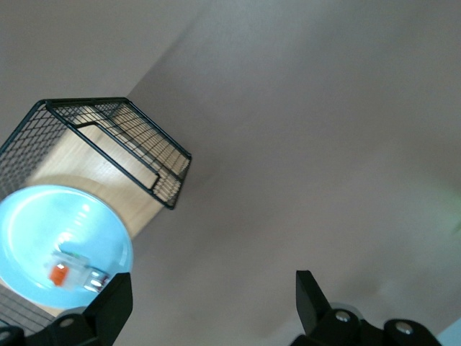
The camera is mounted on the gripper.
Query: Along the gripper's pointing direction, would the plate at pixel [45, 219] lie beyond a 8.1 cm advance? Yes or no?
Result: Yes
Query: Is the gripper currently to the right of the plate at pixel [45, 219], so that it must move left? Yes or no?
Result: Yes
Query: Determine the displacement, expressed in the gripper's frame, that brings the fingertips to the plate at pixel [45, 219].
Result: 23.3 cm to the left / 2.3 cm down / 20.1 cm forward
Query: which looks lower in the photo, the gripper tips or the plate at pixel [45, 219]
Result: The gripper tips
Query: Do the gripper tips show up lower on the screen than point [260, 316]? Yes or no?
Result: No
